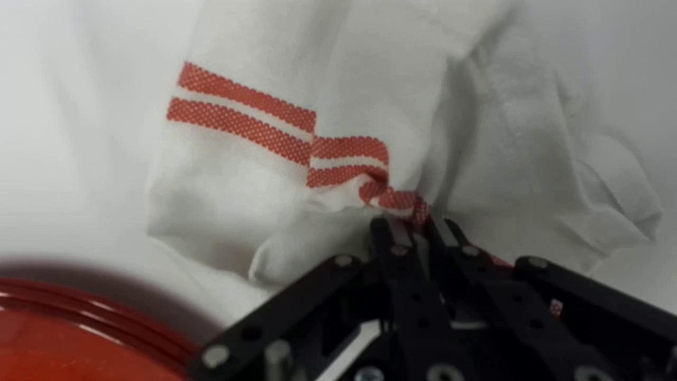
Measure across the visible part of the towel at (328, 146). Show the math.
True size ≈ 18.6 cm
Edges: (158, 146), (625, 146)
Size in pixels = 625 - 158 = 467 px
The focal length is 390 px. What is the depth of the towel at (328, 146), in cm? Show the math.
Distance from the camera = focal length · true size / size in pixels = 390 · 18.6 / 467 = 15.5 cm
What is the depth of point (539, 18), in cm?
14.4
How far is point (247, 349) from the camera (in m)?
0.085
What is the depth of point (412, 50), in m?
0.139
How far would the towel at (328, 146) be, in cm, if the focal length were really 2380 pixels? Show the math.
Distance from the camera = focal length · true size / size in pixels = 2380 · 18.6 / 467 = 94.8 cm
